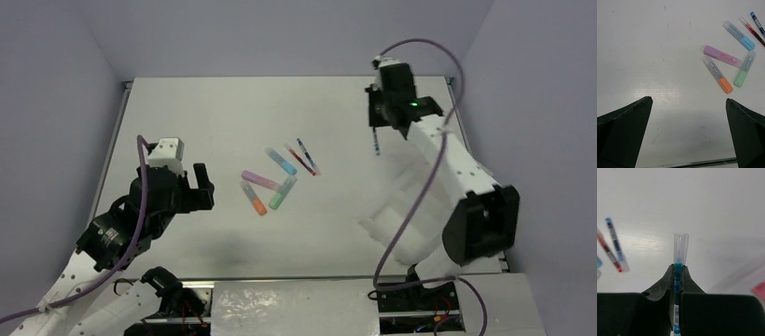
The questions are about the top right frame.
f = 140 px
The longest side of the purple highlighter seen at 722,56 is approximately 4.7 in.
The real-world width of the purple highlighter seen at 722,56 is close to 0.9 in.
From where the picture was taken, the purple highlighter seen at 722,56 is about 15.0 in away.
